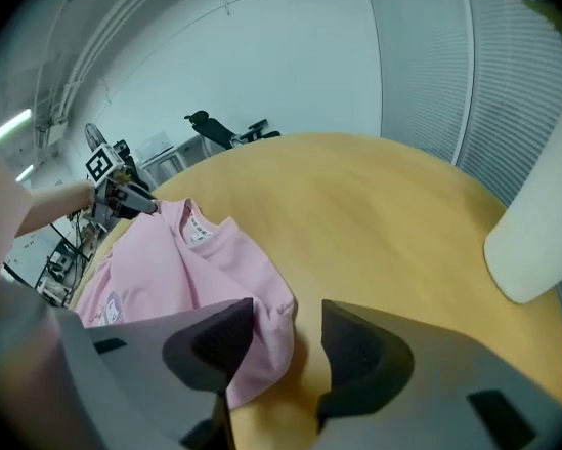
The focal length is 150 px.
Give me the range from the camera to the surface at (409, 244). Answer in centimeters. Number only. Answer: 12.9
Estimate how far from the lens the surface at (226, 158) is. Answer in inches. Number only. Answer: 18.3
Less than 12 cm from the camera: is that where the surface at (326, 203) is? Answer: no
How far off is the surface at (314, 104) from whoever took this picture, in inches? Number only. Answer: 54.7
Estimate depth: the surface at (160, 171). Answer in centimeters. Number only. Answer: 238.5
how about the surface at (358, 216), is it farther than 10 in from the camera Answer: no
